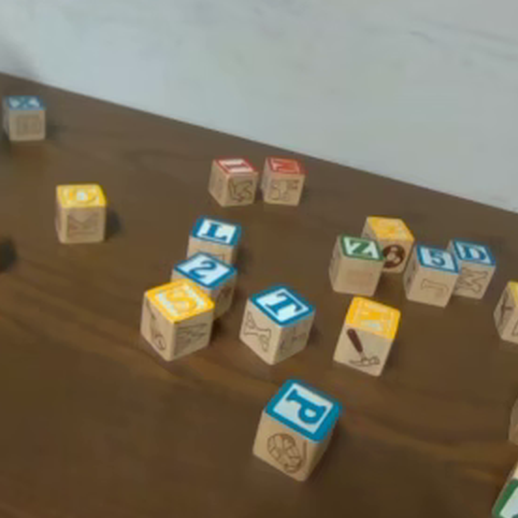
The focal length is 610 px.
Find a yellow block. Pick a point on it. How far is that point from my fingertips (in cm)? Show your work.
Where the fingertips would meet: pixel (271, 458), depth ≈ 9.5 cm
Yellow block: pixel (373, 318), depth ≈ 36.1 cm
Forward = object depth - fingertip depth = 36.1 - 9.5 = 26.6 cm
Right of the fingertips ≈ 6.0 cm
Down from the fingertips ≈ 1.5 cm
Straight-line distance = √(forward² + right² + down²) = √(26.6² + 6.0² + 1.5²) = 27.3 cm
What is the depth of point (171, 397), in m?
0.322
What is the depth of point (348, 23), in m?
0.563
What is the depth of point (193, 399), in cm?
32.4
